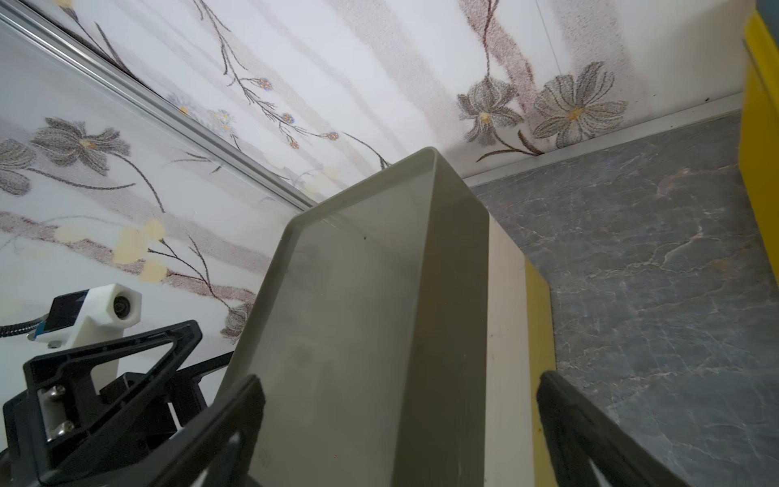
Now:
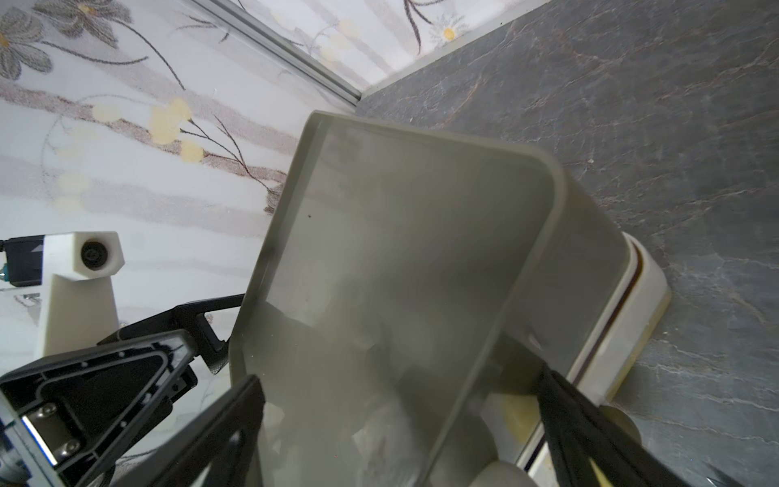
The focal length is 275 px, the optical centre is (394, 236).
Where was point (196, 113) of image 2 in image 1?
[169, 234]
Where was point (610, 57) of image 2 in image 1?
[545, 234]
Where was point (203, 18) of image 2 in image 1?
[199, 154]
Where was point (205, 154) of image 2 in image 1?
[168, 273]
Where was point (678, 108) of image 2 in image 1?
[604, 287]
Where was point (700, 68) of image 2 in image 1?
[613, 258]
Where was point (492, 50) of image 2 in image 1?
hidden
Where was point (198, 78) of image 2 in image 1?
[181, 203]
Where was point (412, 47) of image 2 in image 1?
hidden
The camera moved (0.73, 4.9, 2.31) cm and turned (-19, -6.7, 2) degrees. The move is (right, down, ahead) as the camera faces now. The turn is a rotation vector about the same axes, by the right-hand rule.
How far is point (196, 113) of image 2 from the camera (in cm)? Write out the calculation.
Match in image 1: (169, 234)
Lens distortion: small, but non-square pixels can throw off triangulation
Estimated depth ≈ 52.2 cm
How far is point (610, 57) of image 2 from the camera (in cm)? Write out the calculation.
Match in image 1: (545, 234)
Lens distortion: small, but non-square pixels can throw off triangulation
Estimated depth ≈ 26.1 cm
